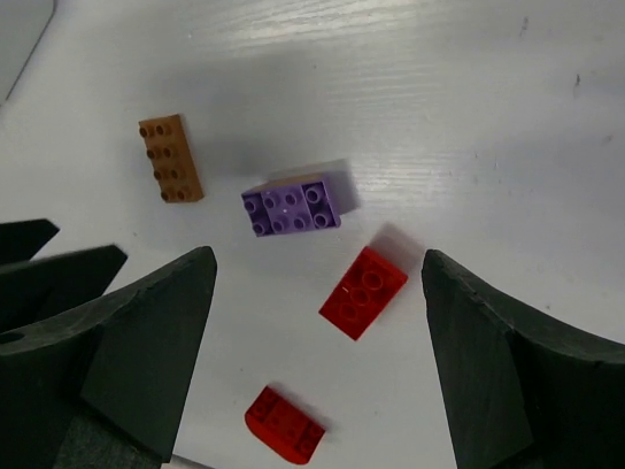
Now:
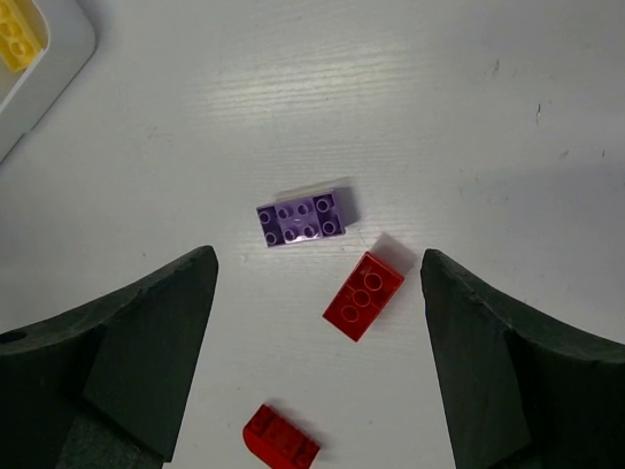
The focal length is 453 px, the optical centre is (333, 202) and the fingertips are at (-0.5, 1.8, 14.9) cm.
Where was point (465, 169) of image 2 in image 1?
[482, 153]
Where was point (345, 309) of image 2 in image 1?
[343, 307]
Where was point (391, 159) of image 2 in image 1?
[391, 139]
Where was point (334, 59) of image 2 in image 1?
[322, 17]
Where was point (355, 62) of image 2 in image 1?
[346, 21]
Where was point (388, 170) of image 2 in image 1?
[389, 153]
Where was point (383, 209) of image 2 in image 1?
[383, 197]
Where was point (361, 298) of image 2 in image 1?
[360, 297]
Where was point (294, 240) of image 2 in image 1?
[284, 231]
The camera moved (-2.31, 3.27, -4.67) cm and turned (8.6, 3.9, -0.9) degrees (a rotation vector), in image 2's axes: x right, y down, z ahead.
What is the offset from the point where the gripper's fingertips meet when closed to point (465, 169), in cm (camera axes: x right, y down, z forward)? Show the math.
Same point in image 1: (482, 153)
Lens distortion: small
Without the rotation = (482, 153) rotated by (-8.6, -3.9, 0.9) degrees = (448, 224)
Disparity in y = 224 - 169 = 55 px
Pixels from centre = 224 - 202 = 22 px
Depth = (focal length · move down - pixels from centre · move ahead) / disparity = (453 · 3.27 - 22 · (-4.67)) / 55 = (1481.31 - (-102.74)) / 55 = 1584.05 / 55 = 28.8 cm
Right of the camera = (x - centre x) · depth / focal length = (465 - 333) · 28.8 / 453 = 8.4 cm
Down from the camera = (y - centre y) · depth / focal length = (169 - 202) · 28.8 / 453 = -2.1 cm
Offset = (right, down, depth) - fingertips = (8.4, -2.1, 28.8) - (-0.5, 1.8, 14.9) = (8.9, -3.9, 13.9) cm
Between the fingers? no
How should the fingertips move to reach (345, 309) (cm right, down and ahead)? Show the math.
Same point in image 1: (343, 307)
Lens distortion: small
Without the rotation = (343, 307) rotated by (-8.6, -3.9, 0.9) degrees = (310, 382)
Disparity in y = 382 - 309 = 73 px
Pixels from centre = 382 - 202 = 180 px
Depth = (focal length · move down - pixels from centre · move ahead) / disparity = (453 · 3.27 - 180 · (-4.67)) / 73 = (1481.31 - (-840.6)) / 73 = 2321.91 / 73 = 31.8 cm
Right of the camera = (x - centre x) · depth / focal length = (345 - 333) · 31.8 / 453 = 0.8 cm
Down from the camera = (y - centre y) · depth / focal length = (309 - 202) · 31.8 / 453 = 7.5 cm
Offset = (right, down, depth) - fingertips = (0.8, 7.5, 31.8) - (-0.5, 1.8, 14.9) = (1.3, 5.7, 16.9) cm
Between the fingers? no
